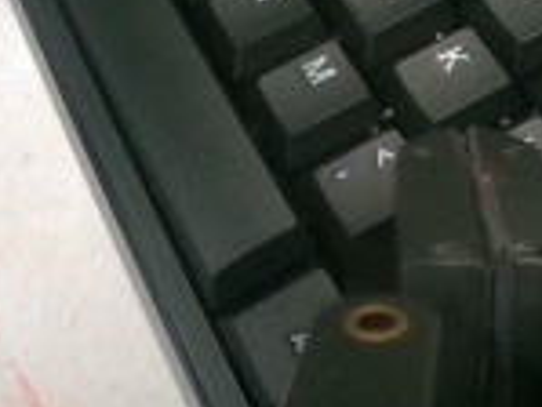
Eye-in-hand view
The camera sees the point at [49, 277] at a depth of 5.4 in.
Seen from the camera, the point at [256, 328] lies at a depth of 4.2 in.
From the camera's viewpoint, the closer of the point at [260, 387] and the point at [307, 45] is the point at [260, 387].
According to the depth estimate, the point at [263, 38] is 4.9 in from the camera.
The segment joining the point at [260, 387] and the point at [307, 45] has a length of 2.1 in.
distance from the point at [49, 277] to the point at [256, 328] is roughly 1.8 in
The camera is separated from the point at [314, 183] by 4.5 in.
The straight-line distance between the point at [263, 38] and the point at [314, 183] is 1.1 in.
